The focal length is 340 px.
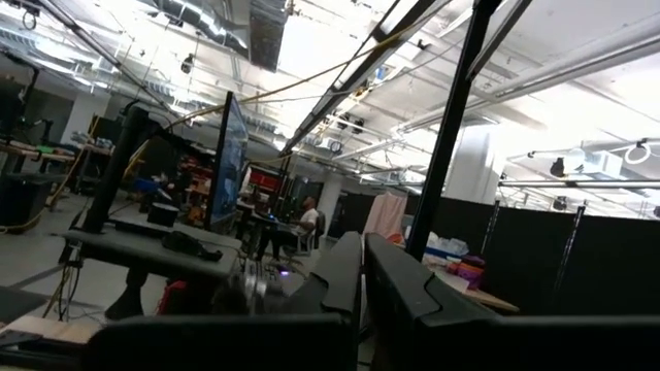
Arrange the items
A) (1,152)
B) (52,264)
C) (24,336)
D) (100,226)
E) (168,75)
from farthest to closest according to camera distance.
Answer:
(168,75) → (1,152) → (52,264) → (100,226) → (24,336)

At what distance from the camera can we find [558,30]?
2.585m

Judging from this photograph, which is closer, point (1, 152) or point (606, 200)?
point (1, 152)

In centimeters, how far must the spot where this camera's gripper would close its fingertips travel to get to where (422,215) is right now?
67.3

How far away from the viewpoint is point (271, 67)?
13.420ft

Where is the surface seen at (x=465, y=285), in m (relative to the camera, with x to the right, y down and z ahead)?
(0.895, 0.658, 2.246)

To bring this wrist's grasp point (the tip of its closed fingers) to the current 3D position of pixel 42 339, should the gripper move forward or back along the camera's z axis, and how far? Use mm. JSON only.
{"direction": "forward", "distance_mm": 522}

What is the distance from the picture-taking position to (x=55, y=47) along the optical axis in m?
4.636

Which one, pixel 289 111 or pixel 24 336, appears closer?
pixel 24 336

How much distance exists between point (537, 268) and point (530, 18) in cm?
191.5

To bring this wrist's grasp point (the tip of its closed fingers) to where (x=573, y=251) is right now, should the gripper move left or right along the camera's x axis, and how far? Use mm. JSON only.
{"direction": "right", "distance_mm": 1629}

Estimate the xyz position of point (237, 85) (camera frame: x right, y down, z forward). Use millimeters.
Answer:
(-1393, -1515, 4873)

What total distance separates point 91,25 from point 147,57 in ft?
2.544

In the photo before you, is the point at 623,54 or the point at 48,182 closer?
the point at 623,54

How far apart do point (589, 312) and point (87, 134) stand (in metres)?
5.990

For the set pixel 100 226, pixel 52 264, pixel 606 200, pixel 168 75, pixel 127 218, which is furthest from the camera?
pixel 168 75

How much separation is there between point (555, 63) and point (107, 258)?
326.1 cm

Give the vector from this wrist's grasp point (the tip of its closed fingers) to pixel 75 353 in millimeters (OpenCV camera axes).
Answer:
(-496, 293, 514)

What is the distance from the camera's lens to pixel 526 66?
10.169ft

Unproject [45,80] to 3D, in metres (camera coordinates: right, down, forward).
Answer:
(-4.088, -1.535, 4.707)

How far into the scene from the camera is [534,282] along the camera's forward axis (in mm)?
2394

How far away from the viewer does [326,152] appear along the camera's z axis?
17.362 feet

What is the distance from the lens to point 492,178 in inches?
150.71

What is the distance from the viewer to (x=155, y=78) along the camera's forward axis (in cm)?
479.4

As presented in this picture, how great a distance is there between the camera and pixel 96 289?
279.5 cm

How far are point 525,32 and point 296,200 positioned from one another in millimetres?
3475

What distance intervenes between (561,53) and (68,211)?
19.756 ft
